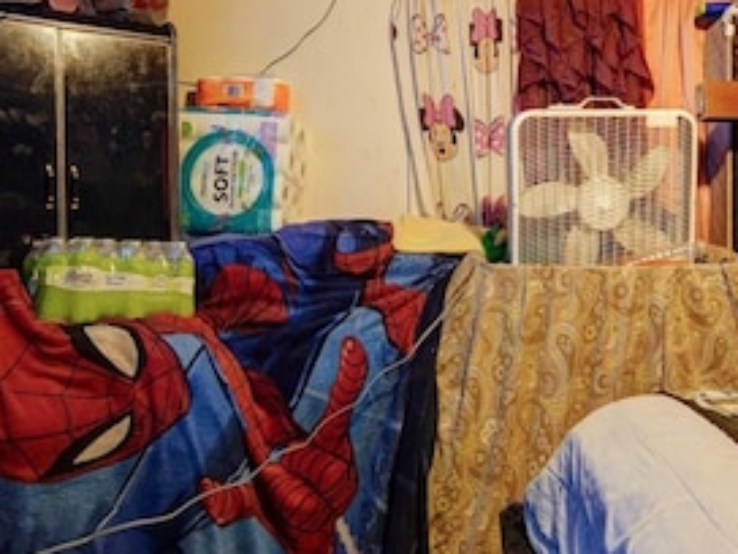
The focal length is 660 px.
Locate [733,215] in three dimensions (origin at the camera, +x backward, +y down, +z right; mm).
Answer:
(-2036, -204, 1225)

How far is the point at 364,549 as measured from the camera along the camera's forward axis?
187 cm

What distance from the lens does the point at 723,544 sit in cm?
73

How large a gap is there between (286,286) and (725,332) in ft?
4.20

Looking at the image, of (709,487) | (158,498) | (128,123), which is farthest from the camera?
(128,123)

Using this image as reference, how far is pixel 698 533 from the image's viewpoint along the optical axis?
0.77m

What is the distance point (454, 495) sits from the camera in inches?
75.6

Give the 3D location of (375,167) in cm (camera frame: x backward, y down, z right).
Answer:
(-275, -47, 5)

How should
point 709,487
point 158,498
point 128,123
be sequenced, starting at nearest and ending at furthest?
point 709,487
point 158,498
point 128,123

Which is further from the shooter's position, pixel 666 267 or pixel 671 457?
pixel 666 267

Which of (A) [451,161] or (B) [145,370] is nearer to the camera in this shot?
(B) [145,370]

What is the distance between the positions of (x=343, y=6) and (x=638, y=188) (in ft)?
4.77

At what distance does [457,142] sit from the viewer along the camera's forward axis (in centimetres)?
264

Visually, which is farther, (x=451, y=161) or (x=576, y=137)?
(x=451, y=161)

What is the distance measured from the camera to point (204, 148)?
2.45 meters

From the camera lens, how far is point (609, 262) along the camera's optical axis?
79.1 inches

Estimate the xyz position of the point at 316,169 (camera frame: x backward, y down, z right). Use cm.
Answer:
(-280, -46, -19)

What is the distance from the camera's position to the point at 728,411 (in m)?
1.07

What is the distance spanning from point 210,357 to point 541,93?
1.58m

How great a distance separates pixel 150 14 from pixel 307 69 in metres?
0.60

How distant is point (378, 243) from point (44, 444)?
0.94 m

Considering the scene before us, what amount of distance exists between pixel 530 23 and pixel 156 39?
138 centimetres

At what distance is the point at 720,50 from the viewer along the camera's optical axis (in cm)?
213
